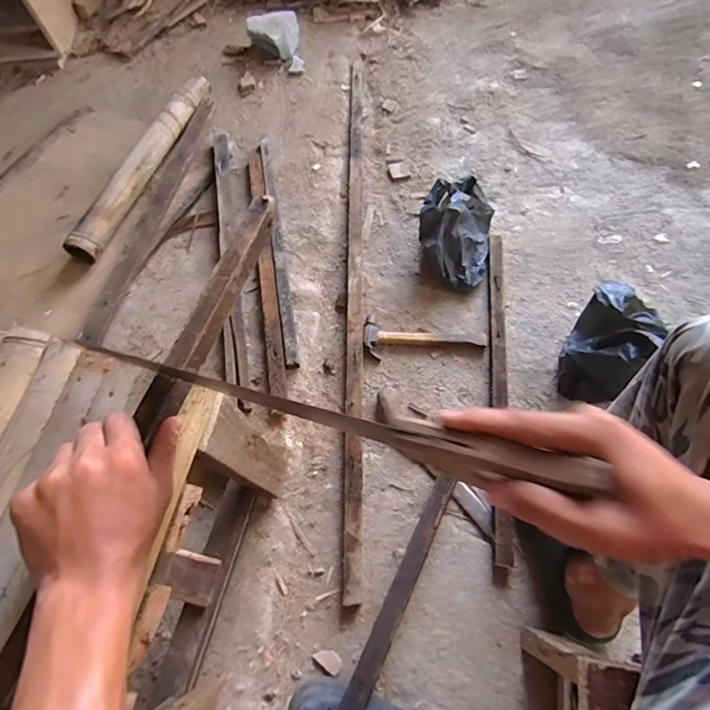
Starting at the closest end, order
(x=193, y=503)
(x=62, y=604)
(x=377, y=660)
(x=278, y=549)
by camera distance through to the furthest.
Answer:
(x=62, y=604) → (x=193, y=503) → (x=377, y=660) → (x=278, y=549)

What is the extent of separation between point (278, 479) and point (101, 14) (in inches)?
57.07

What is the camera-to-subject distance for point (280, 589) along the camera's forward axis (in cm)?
68.4

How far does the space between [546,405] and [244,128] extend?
3.143 feet

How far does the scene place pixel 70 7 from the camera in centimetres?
119.4

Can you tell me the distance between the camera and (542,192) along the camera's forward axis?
103.3 centimetres

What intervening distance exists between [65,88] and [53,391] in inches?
46.67

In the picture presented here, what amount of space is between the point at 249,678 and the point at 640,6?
195.7 centimetres

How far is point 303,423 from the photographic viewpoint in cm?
79.4

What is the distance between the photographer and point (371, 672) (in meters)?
0.589

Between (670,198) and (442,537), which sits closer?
(442,537)

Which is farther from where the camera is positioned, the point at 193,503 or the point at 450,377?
the point at 450,377

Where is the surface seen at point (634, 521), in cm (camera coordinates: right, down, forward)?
(14.0, 8.3, 21.5)

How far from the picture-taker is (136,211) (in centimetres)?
94.1

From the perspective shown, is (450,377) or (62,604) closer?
(62,604)

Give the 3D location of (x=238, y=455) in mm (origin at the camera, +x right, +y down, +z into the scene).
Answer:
(-129, 111, 473)

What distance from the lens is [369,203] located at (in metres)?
1.014

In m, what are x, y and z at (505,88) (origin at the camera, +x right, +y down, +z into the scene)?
(0.414, -0.731, 1.173)

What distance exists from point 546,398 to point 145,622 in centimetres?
74.2

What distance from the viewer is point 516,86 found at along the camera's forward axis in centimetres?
118.0

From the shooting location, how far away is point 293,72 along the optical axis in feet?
3.733

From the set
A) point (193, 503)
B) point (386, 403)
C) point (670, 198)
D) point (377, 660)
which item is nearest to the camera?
point (193, 503)

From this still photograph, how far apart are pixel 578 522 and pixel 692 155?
1.264m
